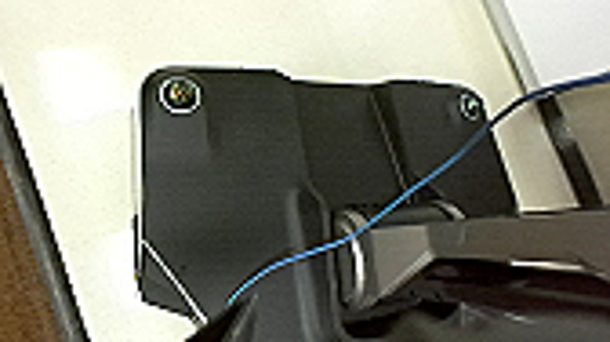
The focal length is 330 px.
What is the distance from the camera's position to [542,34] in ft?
3.277

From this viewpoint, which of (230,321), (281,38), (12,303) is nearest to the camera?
(230,321)

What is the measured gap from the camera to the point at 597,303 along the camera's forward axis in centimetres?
22.0

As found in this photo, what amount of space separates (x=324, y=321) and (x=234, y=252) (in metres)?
0.140

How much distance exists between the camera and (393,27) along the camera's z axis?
100.4 centimetres

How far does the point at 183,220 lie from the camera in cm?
41.5

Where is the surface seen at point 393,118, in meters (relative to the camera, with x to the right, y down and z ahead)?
(0.158, -0.094, 0.586)

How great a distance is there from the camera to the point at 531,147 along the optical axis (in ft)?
3.728

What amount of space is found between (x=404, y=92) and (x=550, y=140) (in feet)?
2.923

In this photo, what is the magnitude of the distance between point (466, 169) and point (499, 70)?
718 mm

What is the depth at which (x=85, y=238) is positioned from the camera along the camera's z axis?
614mm

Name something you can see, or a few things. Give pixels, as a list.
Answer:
- blue wire (408,194)

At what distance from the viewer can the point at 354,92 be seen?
0.614m

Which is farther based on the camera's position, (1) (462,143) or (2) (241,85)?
(1) (462,143)

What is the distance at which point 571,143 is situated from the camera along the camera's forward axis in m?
1.131

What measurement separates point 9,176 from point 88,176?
0.134 meters

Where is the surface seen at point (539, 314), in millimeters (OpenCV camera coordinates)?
(178, 109, 250)

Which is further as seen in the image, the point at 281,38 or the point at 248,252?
the point at 281,38
